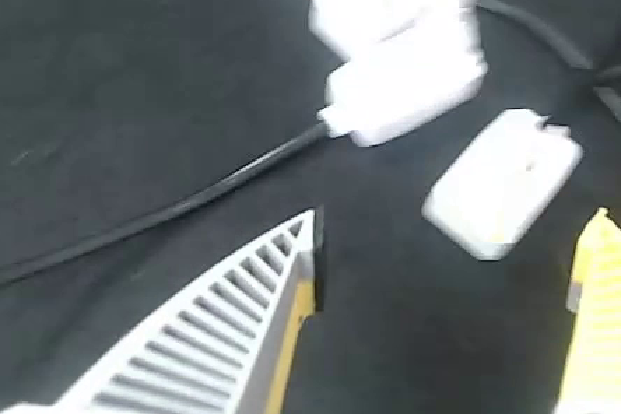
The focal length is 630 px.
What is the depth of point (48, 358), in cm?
18.7
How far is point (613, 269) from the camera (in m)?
0.100
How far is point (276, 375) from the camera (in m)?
0.099
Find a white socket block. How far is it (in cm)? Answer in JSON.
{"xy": [502, 182], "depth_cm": 20.3}
